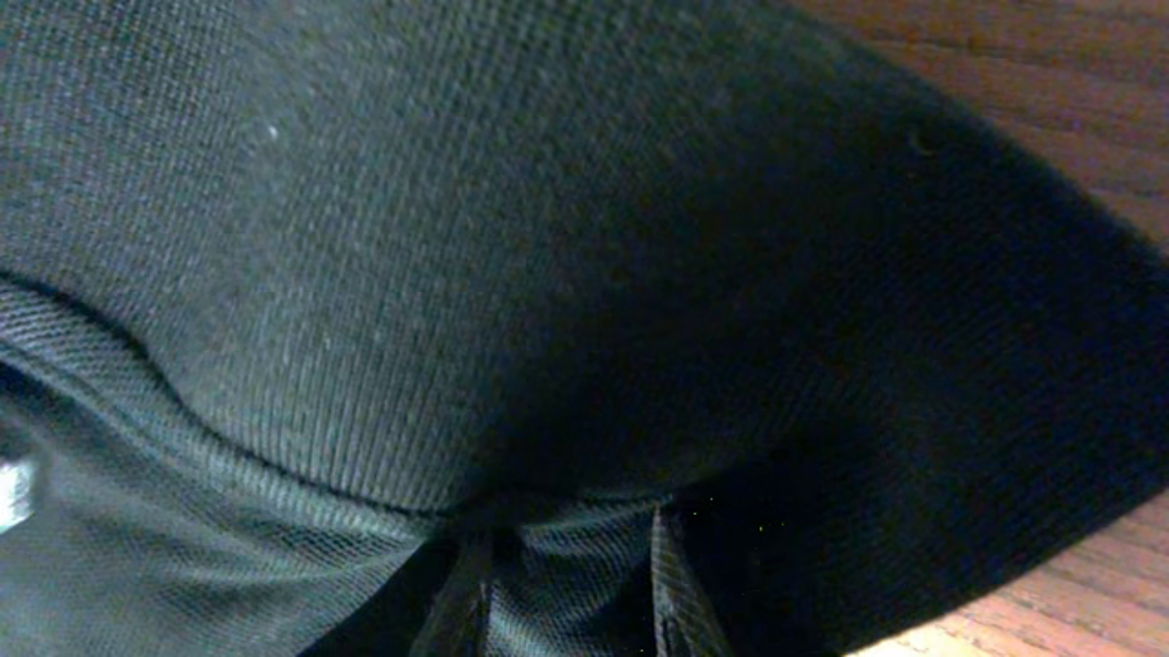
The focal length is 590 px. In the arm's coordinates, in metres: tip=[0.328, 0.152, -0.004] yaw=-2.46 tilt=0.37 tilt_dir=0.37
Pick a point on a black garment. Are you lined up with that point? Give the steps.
Black garment: at (558, 320)
Where the gripper would land: (577, 543)
Offset right in the picture ≈ -0.003 m
Offset up in the picture ≈ 0.037 m
Picture right, in the arm's axes = (cos(yaw), sin(yaw)) = (cos(-2.46), sin(-2.46)) = (-0.777, -0.630)
Picture up, in the arm's axes = (-sin(yaw), cos(yaw)) = (0.630, -0.777)
Move = offset right * picture right + offset up * picture up = -0.003 * (-0.777, -0.630) + 0.037 * (0.630, -0.777) = (0.026, -0.027) m
Goal = tip + move = (0.328, 0.152) + (0.026, -0.027) = (0.354, 0.125) m
Distance to move = sqrt(0.026^2 + (-0.027)^2) = 0.037 m
Lined up (within 0.02 m)? 0.037 >= 0.02, so no
